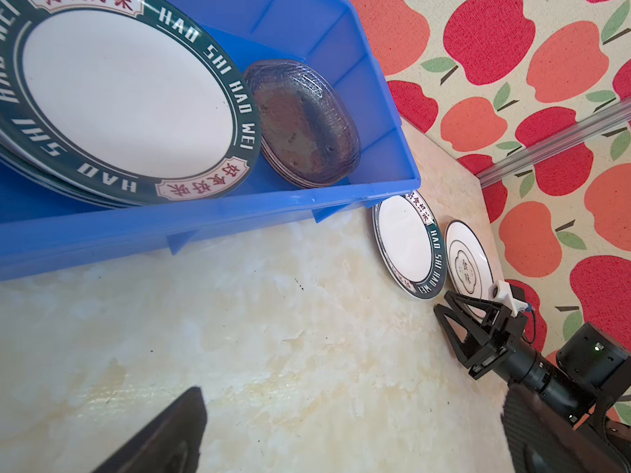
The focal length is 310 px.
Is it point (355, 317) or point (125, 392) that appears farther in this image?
point (355, 317)

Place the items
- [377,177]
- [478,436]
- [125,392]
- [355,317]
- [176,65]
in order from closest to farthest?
[125,392], [176,65], [355,317], [377,177], [478,436]

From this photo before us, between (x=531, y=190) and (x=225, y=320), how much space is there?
32.00 inches

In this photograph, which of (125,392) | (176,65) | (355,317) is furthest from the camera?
(355,317)

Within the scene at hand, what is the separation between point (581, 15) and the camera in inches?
17.93

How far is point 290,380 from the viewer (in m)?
0.29

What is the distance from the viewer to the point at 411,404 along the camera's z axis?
14.53 inches

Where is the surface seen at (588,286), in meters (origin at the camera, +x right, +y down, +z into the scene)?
(0.601, 0.103, 0.603)

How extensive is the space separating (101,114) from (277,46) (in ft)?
0.79

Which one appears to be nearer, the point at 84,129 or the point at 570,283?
the point at 84,129

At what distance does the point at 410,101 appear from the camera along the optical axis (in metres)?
0.62

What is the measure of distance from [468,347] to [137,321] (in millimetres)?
405

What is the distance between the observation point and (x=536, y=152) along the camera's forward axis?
0.72 meters

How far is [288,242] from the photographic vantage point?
0.33 meters

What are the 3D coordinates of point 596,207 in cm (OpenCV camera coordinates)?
(63.9, -6.1, 61.5)

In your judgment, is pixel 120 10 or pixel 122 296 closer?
pixel 122 296

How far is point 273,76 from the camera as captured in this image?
351 mm

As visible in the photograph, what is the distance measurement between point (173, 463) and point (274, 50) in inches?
16.41

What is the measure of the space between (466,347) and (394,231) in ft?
0.62

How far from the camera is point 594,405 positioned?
0.33m

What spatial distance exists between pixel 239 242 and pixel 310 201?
98 mm

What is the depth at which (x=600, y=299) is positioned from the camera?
582mm

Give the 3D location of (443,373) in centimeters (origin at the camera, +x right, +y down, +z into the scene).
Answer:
(18.5, 18.4, 42.7)
